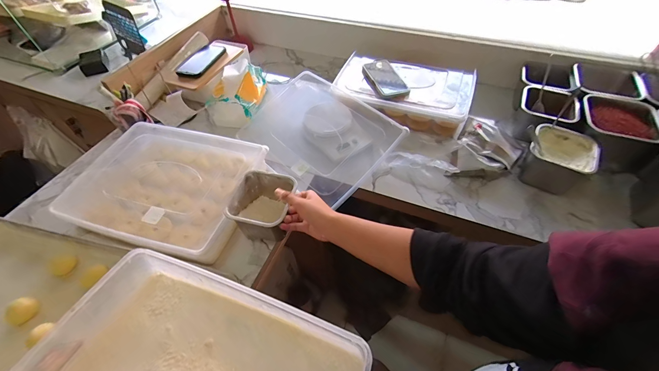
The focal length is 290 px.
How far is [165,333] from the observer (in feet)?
1.281

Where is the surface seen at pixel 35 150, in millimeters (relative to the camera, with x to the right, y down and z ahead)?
(-1100, -133, 1095)

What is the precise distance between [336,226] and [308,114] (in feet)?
1.259

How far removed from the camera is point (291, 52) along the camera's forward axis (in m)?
1.035

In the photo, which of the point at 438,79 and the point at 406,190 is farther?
the point at 438,79

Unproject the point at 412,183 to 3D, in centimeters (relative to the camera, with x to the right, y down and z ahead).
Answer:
(19.0, -0.4, 66.9)

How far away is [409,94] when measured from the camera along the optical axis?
78.0cm

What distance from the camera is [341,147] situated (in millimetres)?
717

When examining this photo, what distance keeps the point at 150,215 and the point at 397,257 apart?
464 millimetres

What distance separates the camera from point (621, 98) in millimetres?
620

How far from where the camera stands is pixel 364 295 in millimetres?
1235

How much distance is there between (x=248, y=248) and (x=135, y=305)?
20.4cm

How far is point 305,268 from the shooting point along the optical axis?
123.0cm

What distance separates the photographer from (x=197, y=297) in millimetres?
425

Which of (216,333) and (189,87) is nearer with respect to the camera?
(216,333)

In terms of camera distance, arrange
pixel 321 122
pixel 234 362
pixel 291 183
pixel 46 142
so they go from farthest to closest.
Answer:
pixel 46 142, pixel 321 122, pixel 291 183, pixel 234 362

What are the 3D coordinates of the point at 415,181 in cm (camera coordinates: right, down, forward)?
(19.6, -1.0, 67.0)

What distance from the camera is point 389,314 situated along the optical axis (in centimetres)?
123.0

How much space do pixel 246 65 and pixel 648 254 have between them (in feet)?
2.820

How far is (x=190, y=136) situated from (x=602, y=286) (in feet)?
2.488

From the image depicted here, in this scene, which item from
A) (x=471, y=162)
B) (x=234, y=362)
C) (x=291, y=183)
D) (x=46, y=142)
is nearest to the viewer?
(x=234, y=362)

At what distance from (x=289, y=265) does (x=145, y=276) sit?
0.626 m

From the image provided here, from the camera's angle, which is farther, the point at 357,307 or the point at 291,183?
the point at 357,307
